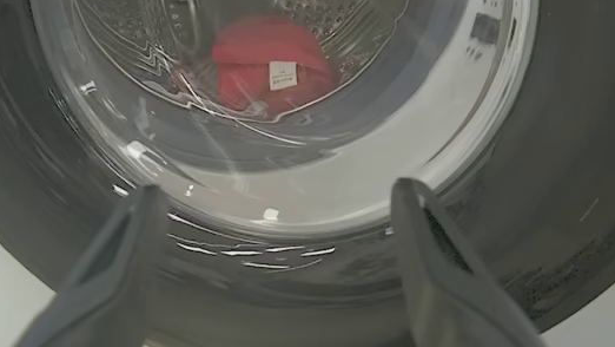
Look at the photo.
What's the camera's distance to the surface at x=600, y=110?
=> 28.1 cm
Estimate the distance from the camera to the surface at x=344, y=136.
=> 46.1 cm
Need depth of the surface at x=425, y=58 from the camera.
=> 42.7 cm
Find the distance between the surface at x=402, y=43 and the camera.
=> 43.7 cm
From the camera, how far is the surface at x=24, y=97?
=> 35.7 cm
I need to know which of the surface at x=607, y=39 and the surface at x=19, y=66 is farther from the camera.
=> The surface at x=19, y=66
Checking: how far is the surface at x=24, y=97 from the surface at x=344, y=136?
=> 23.4 cm
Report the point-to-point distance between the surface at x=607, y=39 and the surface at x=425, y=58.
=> 17.0 cm
